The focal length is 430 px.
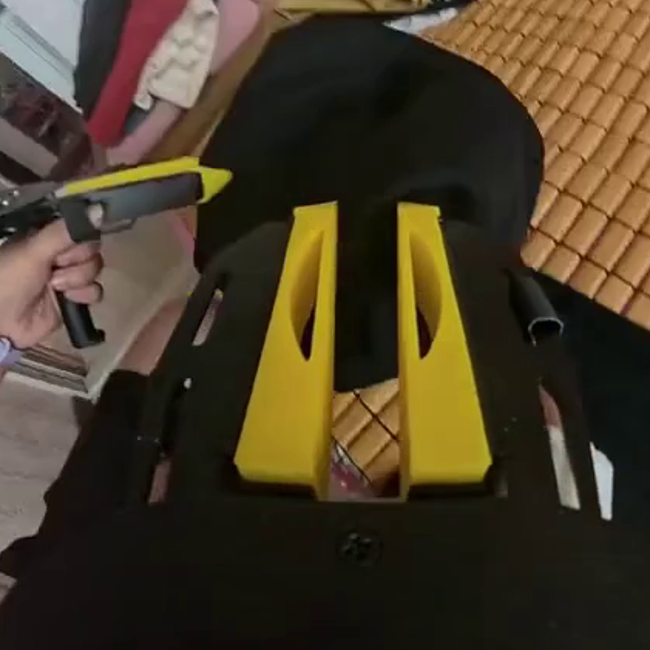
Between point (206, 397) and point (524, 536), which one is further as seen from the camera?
point (206, 397)

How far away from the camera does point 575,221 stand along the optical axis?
0.269 meters

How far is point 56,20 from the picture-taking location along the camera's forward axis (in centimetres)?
62.3

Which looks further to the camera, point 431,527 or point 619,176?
point 619,176

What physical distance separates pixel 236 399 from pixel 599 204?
29.4 centimetres

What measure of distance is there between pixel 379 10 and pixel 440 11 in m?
0.072

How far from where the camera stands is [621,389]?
0.228m

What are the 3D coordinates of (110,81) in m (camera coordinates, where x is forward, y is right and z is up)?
(0.450, -0.281, 0.287)

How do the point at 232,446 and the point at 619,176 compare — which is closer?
the point at 232,446

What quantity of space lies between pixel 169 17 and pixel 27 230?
35.0cm

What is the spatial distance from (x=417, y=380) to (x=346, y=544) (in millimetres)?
31

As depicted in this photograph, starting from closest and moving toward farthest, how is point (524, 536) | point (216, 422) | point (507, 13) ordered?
point (524, 536), point (216, 422), point (507, 13)

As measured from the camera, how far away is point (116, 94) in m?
0.467

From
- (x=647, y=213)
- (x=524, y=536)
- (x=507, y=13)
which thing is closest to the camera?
(x=524, y=536)

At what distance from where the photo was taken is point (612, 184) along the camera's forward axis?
0.258 metres

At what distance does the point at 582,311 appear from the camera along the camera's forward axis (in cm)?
25.2

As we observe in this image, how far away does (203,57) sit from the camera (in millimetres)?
454

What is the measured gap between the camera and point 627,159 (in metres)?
0.255

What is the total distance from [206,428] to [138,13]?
0.530 m

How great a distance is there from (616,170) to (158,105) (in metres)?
0.531

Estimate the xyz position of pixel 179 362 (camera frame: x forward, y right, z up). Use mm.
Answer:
(80, -27, -8)

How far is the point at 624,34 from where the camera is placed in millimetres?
268

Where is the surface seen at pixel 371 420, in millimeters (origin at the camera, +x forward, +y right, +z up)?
(323, 33, -72)
